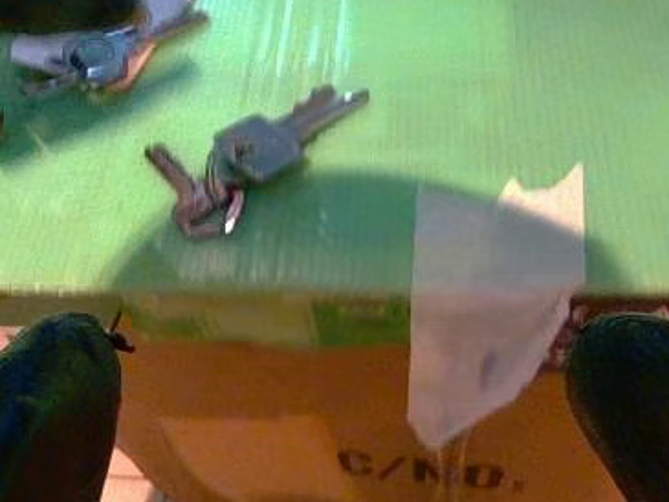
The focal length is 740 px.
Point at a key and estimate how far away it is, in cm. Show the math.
Location: (257, 147)
Edge pixels: (211, 172), (368, 93)
Apparent size = √((368 - 211)² + (172 - 93)²) = 176 px
Physical size ≈ 5.4 cm
Depth = focal length · physical size / apparent size = 740 · 5.4 / 176 = 22.7 cm
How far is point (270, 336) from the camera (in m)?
0.22
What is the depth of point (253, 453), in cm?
50.2
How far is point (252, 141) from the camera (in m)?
0.21
